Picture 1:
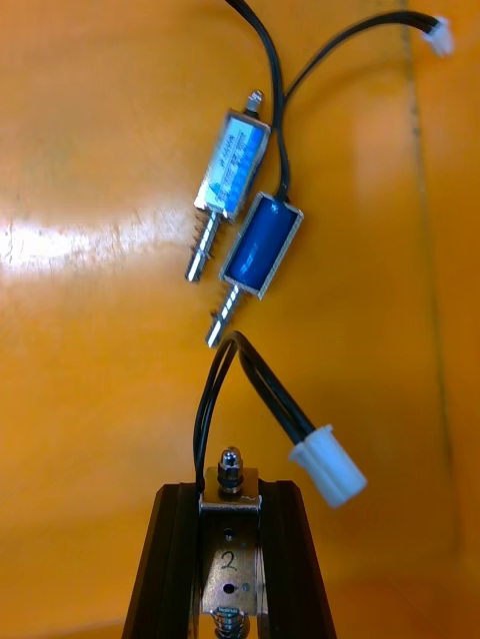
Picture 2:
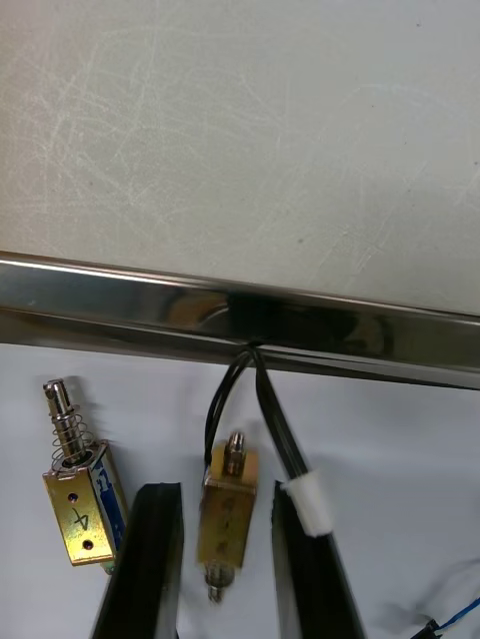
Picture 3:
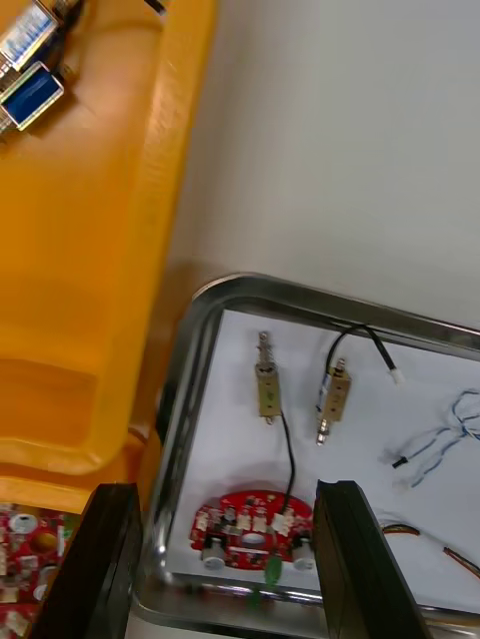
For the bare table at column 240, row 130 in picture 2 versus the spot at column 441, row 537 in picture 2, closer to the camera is the bare table at column 240, row 130 in picture 2.
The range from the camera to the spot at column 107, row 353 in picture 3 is 0.171 metres.
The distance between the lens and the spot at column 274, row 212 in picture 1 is 0.120 metres.
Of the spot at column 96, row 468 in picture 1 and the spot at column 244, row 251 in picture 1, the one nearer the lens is the spot at column 244, row 251 in picture 1.
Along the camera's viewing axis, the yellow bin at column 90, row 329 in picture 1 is 0.142 metres out.
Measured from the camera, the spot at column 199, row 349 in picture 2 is 0.112 metres away.
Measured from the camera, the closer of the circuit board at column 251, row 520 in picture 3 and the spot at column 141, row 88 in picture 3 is the spot at column 141, row 88 in picture 3.
